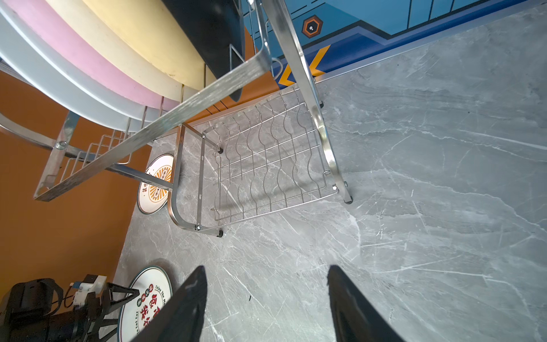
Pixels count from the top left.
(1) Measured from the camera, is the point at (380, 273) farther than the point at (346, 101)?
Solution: no
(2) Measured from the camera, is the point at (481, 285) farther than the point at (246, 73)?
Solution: yes
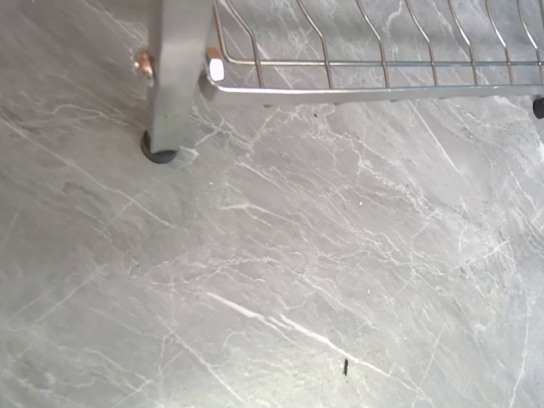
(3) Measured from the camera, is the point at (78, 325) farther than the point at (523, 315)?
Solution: no
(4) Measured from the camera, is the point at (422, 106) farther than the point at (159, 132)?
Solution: yes
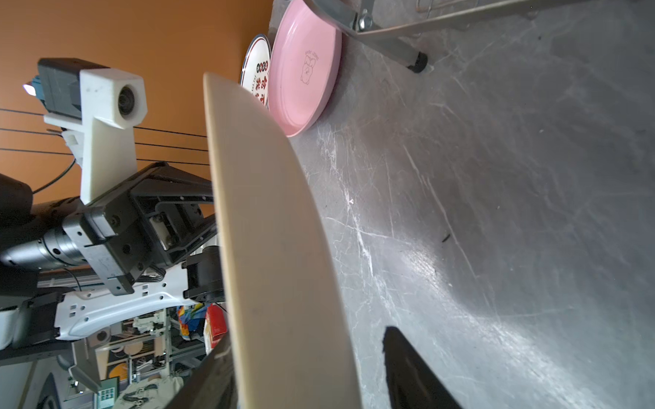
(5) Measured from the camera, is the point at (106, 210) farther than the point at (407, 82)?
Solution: no
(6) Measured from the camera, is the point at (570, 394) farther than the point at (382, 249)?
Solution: no
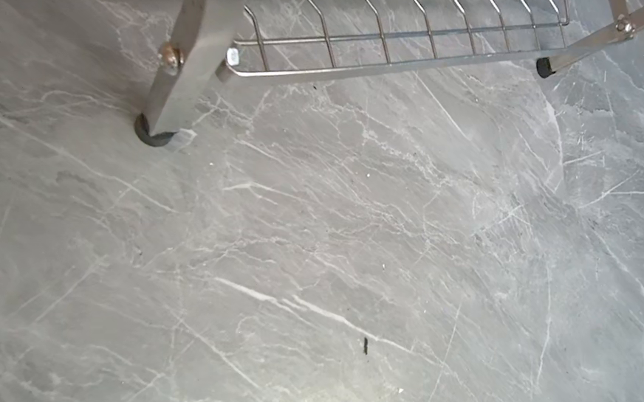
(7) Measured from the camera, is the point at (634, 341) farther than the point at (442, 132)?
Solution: yes
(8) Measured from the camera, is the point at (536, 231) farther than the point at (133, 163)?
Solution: yes
